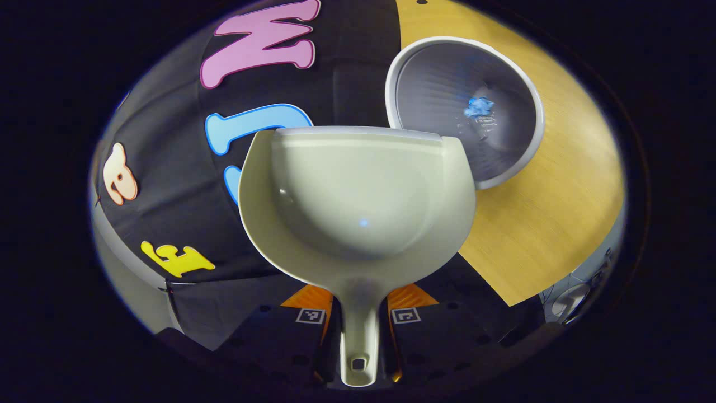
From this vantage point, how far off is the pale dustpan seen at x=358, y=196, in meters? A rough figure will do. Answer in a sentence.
From the viewpoint of this photo, the pale dustpan seen at x=358, y=196 is 0.15 m away.
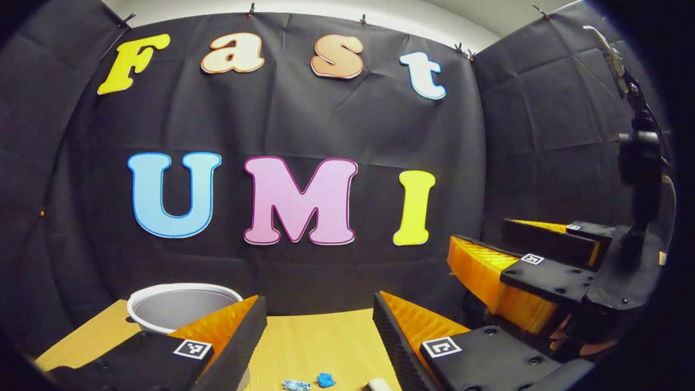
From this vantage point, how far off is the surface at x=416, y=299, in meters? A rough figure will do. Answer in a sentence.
From the viewpoint of this photo, the surface at x=416, y=299 is 0.79 m away.
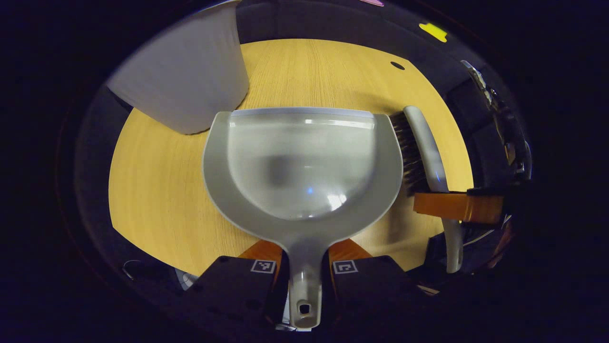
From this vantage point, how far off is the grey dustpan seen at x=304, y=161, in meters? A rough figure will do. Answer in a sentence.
From the viewpoint of this photo, the grey dustpan seen at x=304, y=161 is 0.16 m away.
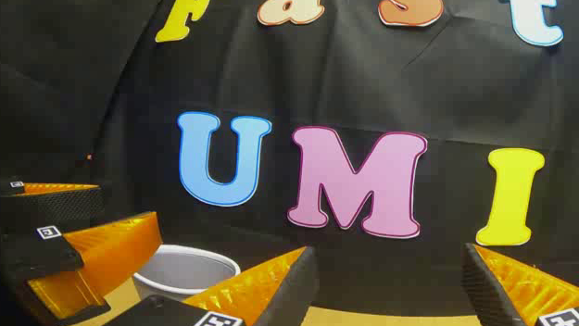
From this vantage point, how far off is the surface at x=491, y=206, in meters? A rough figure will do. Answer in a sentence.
From the viewpoint of this photo, the surface at x=491, y=206 is 0.62 m away.
